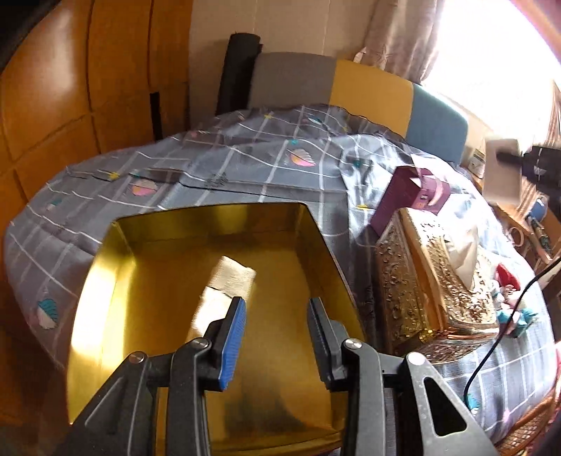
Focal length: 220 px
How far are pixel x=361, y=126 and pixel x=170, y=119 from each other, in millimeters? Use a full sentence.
distance from pixel x=361, y=126 to pixel x=170, y=119 is roughly 1033 millimeters

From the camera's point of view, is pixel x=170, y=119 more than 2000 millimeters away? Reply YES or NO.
NO

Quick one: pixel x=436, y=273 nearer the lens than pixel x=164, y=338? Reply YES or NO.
YES

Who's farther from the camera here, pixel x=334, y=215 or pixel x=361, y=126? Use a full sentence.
Measured from the camera, the farther of pixel x=334, y=215 and pixel x=361, y=126 is pixel x=361, y=126.

